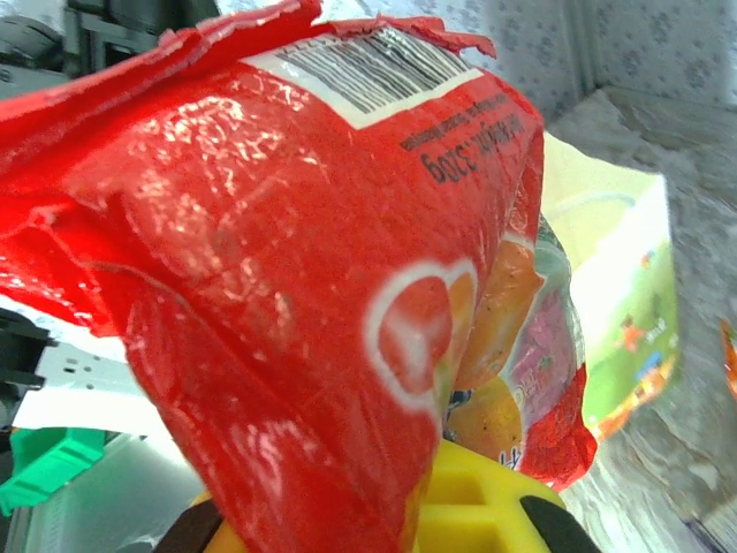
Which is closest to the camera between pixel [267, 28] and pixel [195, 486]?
Pixel [267, 28]

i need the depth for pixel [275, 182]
61mm

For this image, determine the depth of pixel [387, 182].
69mm

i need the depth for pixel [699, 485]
387mm

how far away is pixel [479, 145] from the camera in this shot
86mm

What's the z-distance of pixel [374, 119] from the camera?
75mm

